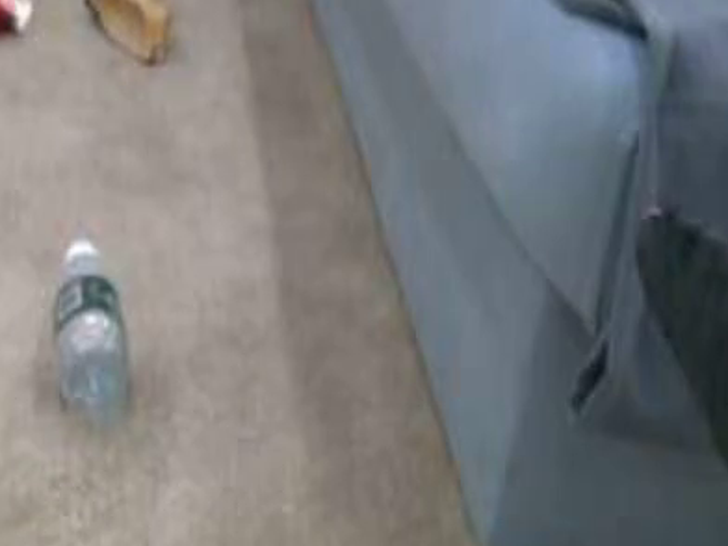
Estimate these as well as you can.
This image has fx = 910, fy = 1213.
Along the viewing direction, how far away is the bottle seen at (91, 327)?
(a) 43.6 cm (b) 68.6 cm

b

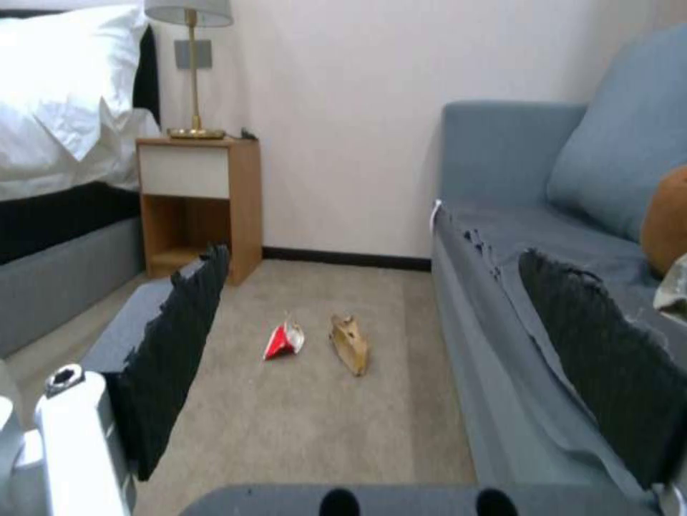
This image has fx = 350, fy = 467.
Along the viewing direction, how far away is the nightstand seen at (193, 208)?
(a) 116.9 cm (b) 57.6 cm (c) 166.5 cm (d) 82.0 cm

c

